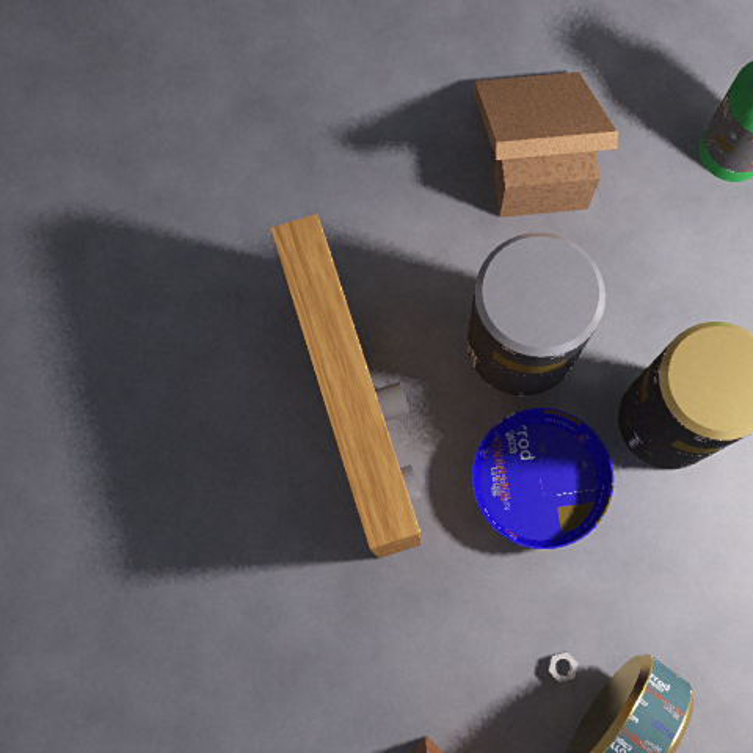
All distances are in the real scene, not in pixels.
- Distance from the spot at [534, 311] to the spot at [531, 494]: 13.9 centimeters
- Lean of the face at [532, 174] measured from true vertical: 90°
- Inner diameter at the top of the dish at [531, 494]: 8.7 centimeters
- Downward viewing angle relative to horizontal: 76°
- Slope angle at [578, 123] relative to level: 41°
